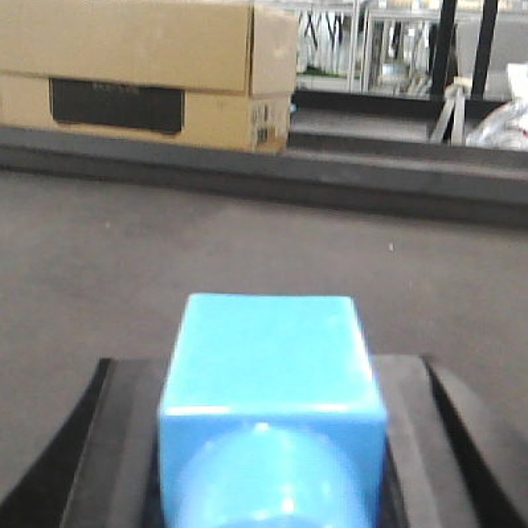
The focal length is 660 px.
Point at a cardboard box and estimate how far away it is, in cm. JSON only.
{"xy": [168, 70], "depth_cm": 100.8}
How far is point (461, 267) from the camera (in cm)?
81.4
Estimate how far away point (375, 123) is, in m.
1.664
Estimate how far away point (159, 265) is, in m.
0.812
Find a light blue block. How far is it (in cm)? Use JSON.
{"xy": [271, 408], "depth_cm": 8.5}
